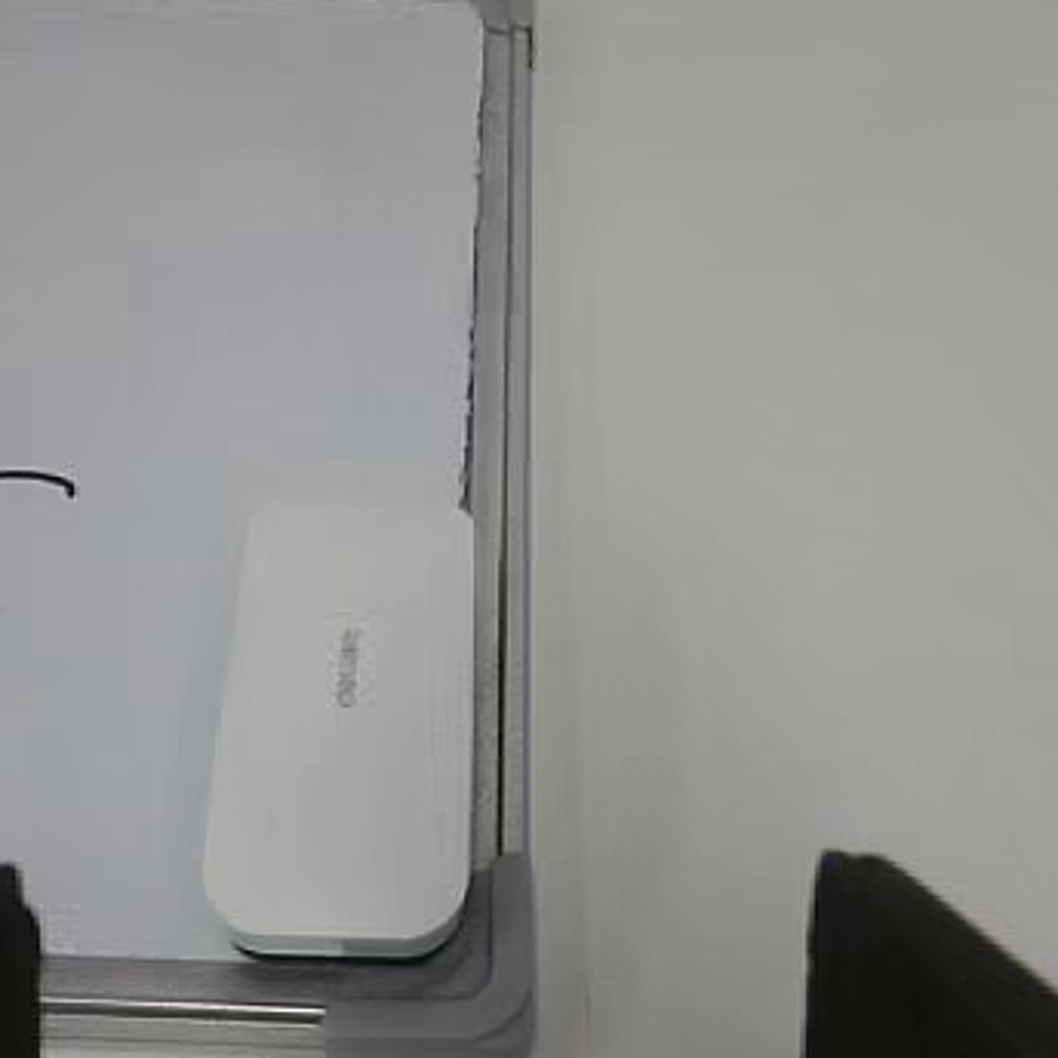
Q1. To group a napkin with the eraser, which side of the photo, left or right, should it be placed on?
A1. left

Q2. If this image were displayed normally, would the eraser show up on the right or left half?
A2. left

